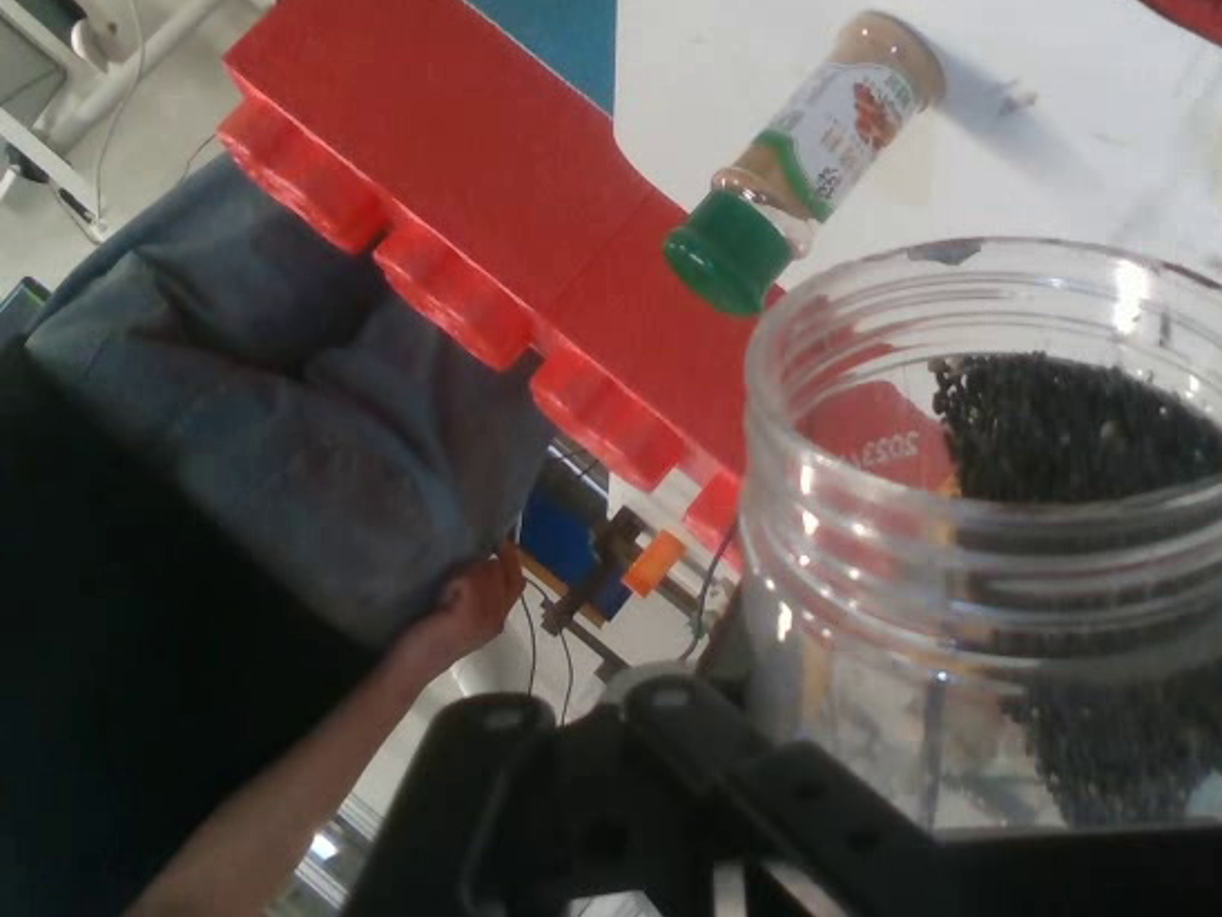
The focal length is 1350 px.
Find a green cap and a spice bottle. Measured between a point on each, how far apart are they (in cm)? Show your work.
Green cap: at (725, 251), depth ≈ 39.7 cm
Spice bottle: at (765, 206), depth ≈ 40.2 cm
Gap across the image ≈ 1.8 cm
Depth gap = 40.2 - 39.7 = 0.5 cm
Total distance = √(gap across the image² + depth gap²) = √(1.8² + 0.5²) = 1.9 cm
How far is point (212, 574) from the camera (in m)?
1.009
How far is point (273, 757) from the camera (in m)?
1.042
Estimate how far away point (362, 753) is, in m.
1.087
